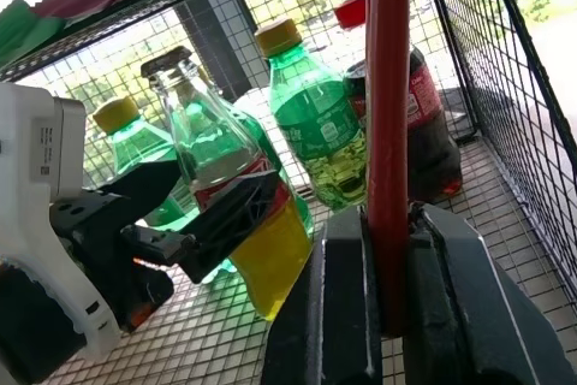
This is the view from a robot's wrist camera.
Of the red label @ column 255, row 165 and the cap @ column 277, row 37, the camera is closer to the red label.
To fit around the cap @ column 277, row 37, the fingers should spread 0.03 m.
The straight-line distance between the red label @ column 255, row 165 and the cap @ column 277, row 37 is 0.11 m.
